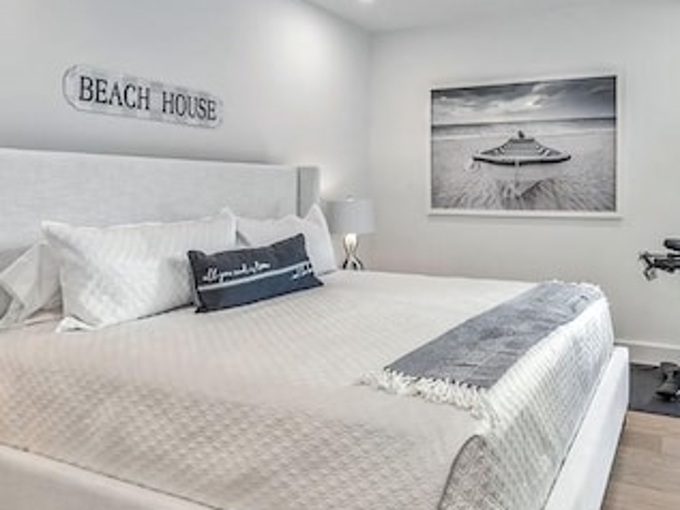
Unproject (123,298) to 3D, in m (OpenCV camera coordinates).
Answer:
(-0.79, 0.15, 2.42)

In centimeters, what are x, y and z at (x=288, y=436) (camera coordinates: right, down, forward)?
(-11, 44, 154)

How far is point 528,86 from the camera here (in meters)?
4.06

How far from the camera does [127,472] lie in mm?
1854

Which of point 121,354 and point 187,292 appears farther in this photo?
point 187,292

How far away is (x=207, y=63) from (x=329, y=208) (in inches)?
50.2

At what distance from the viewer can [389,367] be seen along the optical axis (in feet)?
5.51

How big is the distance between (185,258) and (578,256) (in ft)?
8.92

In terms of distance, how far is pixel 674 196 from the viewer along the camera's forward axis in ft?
11.7

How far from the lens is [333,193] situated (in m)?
4.46

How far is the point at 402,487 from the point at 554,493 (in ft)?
1.69

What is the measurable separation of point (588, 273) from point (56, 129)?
3324 millimetres

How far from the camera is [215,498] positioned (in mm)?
1669

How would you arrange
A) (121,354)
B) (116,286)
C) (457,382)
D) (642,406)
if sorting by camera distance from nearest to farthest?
(457,382) < (121,354) < (116,286) < (642,406)

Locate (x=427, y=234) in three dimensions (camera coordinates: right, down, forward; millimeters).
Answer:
(739, -177, 4657)

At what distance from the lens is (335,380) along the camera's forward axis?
5.36 ft

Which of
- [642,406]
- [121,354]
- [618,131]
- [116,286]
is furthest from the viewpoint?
[618,131]

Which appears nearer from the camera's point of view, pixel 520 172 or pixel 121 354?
pixel 121 354

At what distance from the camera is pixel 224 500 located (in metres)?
1.65

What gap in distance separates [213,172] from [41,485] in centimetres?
174

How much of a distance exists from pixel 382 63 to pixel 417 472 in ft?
13.1

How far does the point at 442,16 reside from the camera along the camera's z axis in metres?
4.19

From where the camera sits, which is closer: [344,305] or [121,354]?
[121,354]
